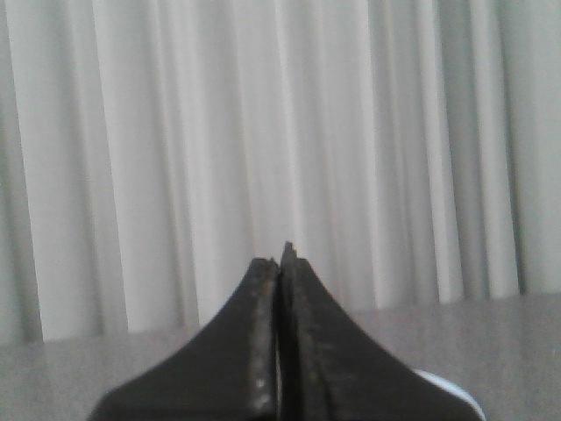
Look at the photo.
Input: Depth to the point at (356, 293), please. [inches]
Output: ~30.0 inches.
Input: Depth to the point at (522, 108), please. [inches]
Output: ~29.2 inches.
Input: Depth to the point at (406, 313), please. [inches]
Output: ~27.8 inches.
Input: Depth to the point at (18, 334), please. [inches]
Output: ~30.6 inches.
